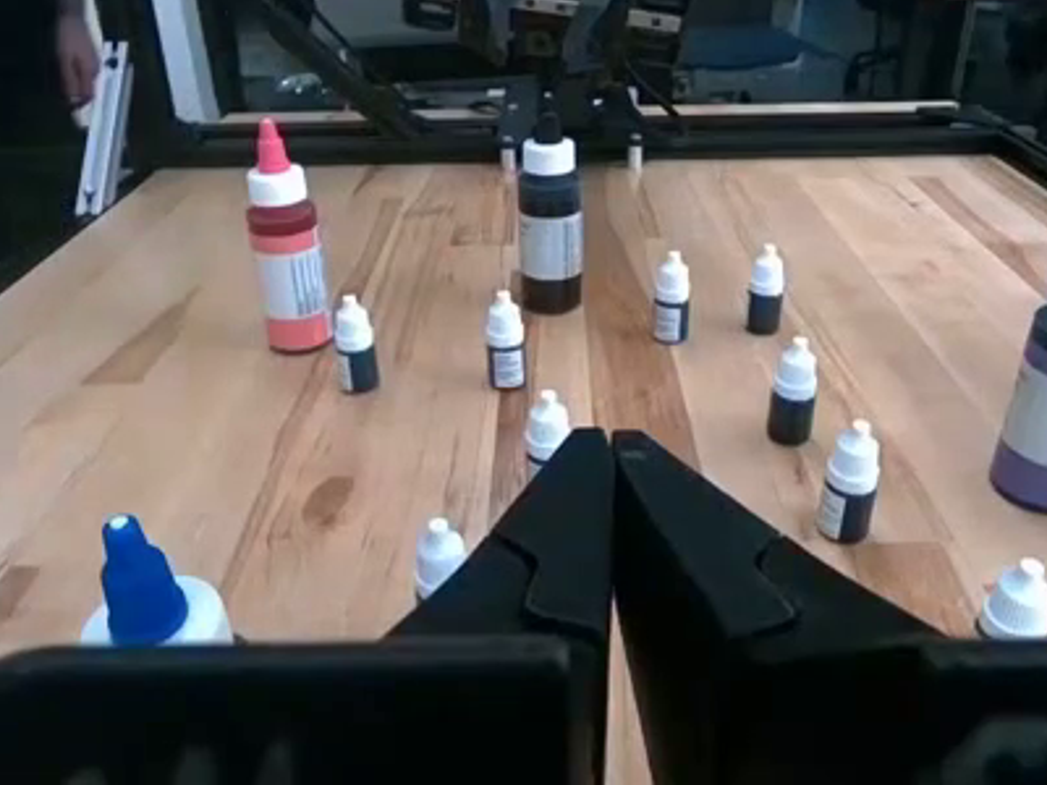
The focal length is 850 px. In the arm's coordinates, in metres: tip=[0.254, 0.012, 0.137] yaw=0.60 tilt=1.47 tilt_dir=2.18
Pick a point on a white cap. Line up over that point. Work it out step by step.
White cap: at (1019, 605)
Going straight down, the gripper lands: below the picture
Gap right in the picture ~ 0.122 m
Gap up in the picture ~ 0.088 m
Picture right, in the arm's axes = (cos(yaw), sin(yaw)) = (cos(0.60), sin(0.60)) = (0.825, 0.565)
Picture up, in the arm's axes = (-sin(yaw), cos(yaw)) = (-0.565, 0.825)
Move = gap right * picture right + gap up * picture up = 0.122 * (0.825, 0.565) + 0.088 * (-0.565, 0.825) = (0.051, 0.142) m
Goal = tip + move = (0.254, 0.012) + (0.051, 0.142) = (0.305, 0.154) m
Length of the move = sqrt(0.051**2 + 0.142**2) = 0.151 m
Lined up before moving (within 0.02 m)? 0.151 >= 0.02, so no
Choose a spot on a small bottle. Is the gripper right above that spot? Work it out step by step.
Small bottle: at (854, 461)
Going straight down, the gripper lands: below the picture
Gap right in the picture ~ 0.098 m
Gap up in the picture ~ 0.157 m
Picture right, in the arm's axes = (cos(yaw), sin(yaw)) = (cos(0.60), sin(0.60)) = (0.825, 0.565)
Picture up, in the arm's axes = (-sin(yaw), cos(yaw)) = (-0.565, 0.825)
Move = gap right * picture right + gap up * picture up = 0.098 * (0.825, 0.565) + 0.157 * (-0.565, 0.825) = (-0.008, 0.185) m
Goal = tip + move = (0.254, 0.012) + (-0.008, 0.185) = (0.246, 0.197) m
Length of the move = sqrt((-0.008)**2 + 0.185**2) = 0.185 m
Lined up (within 0.02 m)? 0.185 >= 0.02, so no
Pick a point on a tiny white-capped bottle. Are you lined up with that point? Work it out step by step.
Tiny white-capped bottle: at (506, 331)
Going straight down, the gripper lands: below the picture
Gap right in the picture ~ -0.030 m
Gap up in the picture ~ 0.265 m
Picture right, in the arm's axes = (cos(yaw), sin(yaw)) = (cos(0.60), sin(0.60)) = (0.825, 0.565)
Picture up, in the arm's axes = (-sin(yaw), cos(yaw)) = (-0.565, 0.825)
Move = gap right * picture right + gap up * picture up = -0.030 * (0.825, 0.565) + 0.265 * (-0.565, 0.825) = (-0.174, 0.202) m
Goal = tip + move = (0.254, 0.012) + (-0.174, 0.202) = (0.080, 0.214) m
Length of the move = sqrt((-0.174)**2 + 0.202**2) = 0.267 m
Lined up (within 0.02 m)? 0.267 >= 0.02, so no
